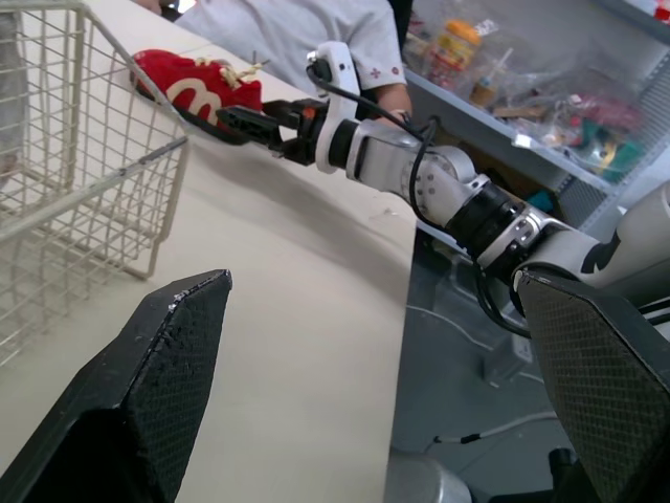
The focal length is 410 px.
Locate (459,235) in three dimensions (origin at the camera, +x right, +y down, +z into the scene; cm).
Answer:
(11.1, -1.1, 37.5)

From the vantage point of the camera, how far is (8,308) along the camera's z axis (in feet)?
0.721

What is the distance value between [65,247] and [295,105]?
0.245 meters

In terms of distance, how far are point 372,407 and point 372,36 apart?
3.327 ft

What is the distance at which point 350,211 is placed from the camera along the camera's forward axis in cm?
46.1

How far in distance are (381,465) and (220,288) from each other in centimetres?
20.1

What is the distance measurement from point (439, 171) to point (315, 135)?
0.126 metres

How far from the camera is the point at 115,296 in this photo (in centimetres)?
25.4

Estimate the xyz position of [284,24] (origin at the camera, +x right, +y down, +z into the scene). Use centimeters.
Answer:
(-12.3, -51.4, 94.6)

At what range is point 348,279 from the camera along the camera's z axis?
368 millimetres

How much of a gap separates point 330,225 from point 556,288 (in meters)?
0.340

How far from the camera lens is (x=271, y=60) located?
0.953 meters

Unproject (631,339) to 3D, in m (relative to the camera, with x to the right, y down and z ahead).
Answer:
(0.048, 0.015, 0.066)

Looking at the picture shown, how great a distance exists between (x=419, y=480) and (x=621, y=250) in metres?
0.248

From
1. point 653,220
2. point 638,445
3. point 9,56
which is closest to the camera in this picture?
point 638,445

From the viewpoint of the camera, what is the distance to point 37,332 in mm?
217

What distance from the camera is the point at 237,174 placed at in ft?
1.367

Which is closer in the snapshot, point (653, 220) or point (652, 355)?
point (652, 355)

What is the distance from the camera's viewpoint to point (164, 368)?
0.066 meters

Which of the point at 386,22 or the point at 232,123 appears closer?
the point at 232,123

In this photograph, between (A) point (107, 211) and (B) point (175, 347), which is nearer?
(B) point (175, 347)

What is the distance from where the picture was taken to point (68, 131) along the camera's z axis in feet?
0.761

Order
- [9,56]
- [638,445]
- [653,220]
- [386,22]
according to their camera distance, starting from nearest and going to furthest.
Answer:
[638,445] < [9,56] < [653,220] < [386,22]
